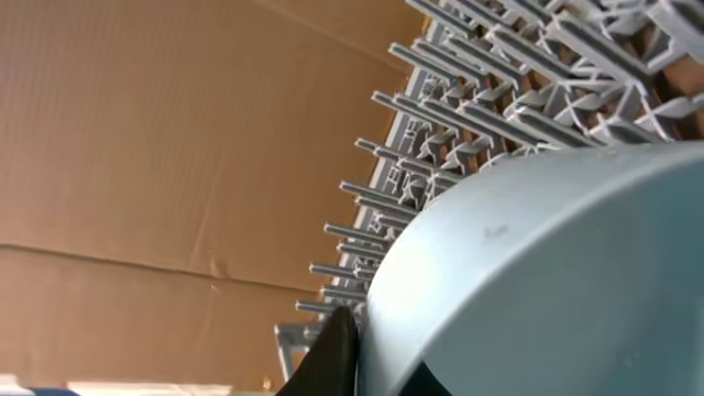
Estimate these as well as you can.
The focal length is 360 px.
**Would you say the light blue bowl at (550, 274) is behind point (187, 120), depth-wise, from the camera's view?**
No

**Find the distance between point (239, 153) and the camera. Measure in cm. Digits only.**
49.7

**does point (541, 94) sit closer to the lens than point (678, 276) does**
No

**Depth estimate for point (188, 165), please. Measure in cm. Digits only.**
47.7

